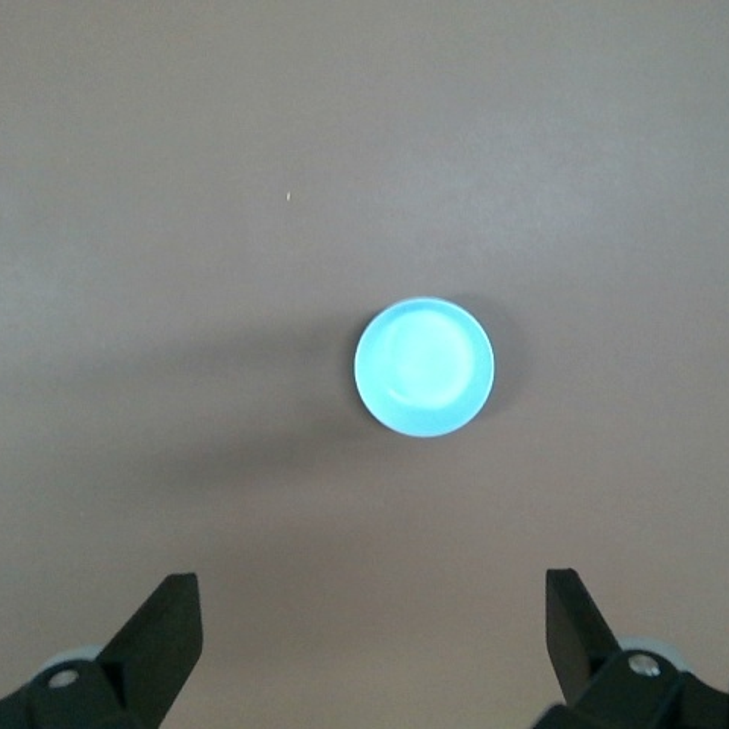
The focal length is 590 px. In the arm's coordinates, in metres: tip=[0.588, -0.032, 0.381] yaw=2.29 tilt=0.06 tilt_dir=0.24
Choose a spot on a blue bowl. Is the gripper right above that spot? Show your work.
Blue bowl: at (424, 357)
Where the gripper would land: (407, 362)
Gap right in the image ≈ 0.015 m
Gap up in the image ≈ 0.004 m
Image right, in the arm's axes = (cos(yaw), sin(yaw)) = (cos(2.29), sin(2.29)) = (-0.659, 0.752)
Image up, in the arm's axes = (-sin(yaw), cos(yaw)) = (-0.752, -0.659)
Move = gap right * image right + gap up * image up = 0.015 * (-0.659, 0.752) + 0.004 * (-0.752, -0.659) = (-0.013, 0.009) m
Target = tip + move = (0.588, -0.032) + (-0.013, 0.009) = (0.575, -0.023) m
Length of the move = sqrt((-0.013)^2 + 0.009^2) = 0.016 m
Lined up (within 0.02 m)? 0.016 < 0.02, so yes
